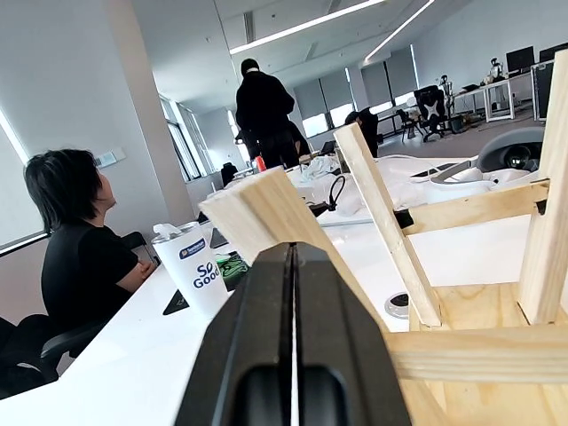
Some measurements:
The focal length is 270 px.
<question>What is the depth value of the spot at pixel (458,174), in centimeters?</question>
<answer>63.0 cm</answer>
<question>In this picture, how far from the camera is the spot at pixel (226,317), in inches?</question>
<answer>2.5 in</answer>
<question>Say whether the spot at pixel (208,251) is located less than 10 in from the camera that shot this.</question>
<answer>no</answer>
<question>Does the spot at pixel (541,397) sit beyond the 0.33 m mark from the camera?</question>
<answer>no</answer>
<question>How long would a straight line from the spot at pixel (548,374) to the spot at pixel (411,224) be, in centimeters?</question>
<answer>15.7 cm</answer>
